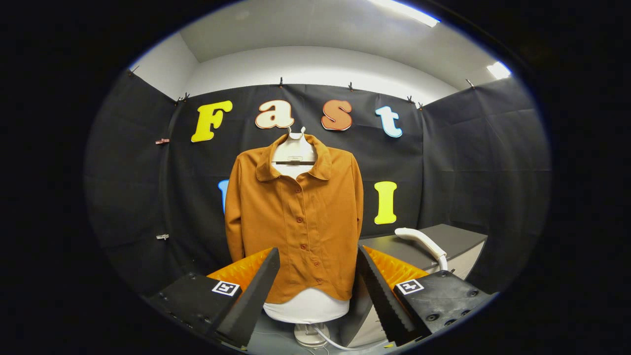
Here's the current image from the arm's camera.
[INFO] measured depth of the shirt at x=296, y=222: 45.8 cm
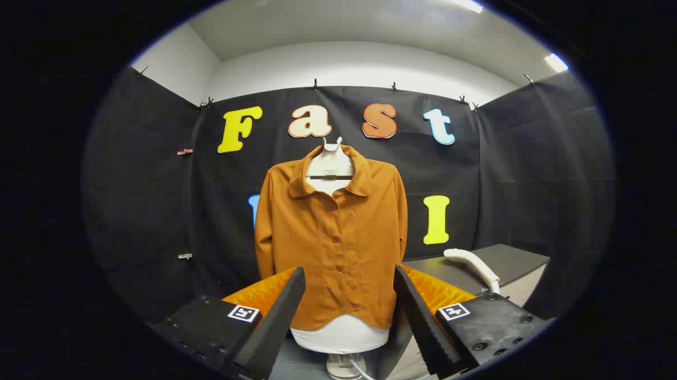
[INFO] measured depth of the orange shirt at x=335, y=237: 48.0 cm
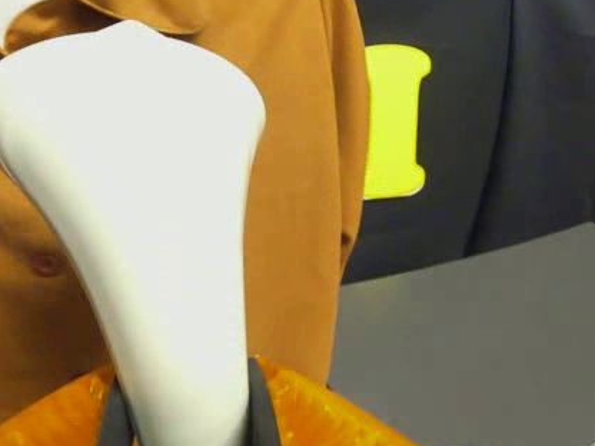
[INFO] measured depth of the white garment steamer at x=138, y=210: 11.2 cm
